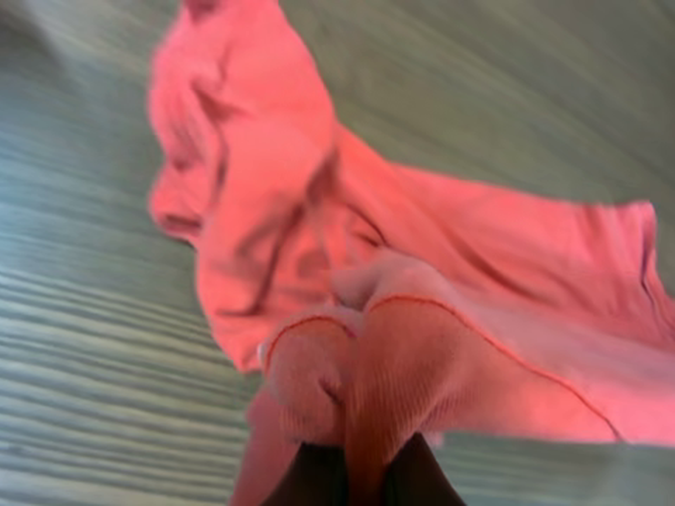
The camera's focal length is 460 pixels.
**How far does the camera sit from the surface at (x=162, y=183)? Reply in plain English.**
It's about 26.4 centimeters away.

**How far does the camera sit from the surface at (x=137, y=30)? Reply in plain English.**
It's about 27.2 centimeters away.

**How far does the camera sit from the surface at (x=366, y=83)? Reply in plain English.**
It's about 33.4 centimeters away.

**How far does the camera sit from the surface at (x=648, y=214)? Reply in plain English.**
It's about 45.2 centimeters away.

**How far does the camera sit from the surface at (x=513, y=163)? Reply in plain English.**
It's about 38.7 centimeters away.

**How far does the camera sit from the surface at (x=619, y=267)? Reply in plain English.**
It's about 42.2 centimeters away.

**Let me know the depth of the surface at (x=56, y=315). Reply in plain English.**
23.6 centimeters, roughly.

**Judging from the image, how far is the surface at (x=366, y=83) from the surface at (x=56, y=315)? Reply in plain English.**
The distance is about 24.5 centimeters.

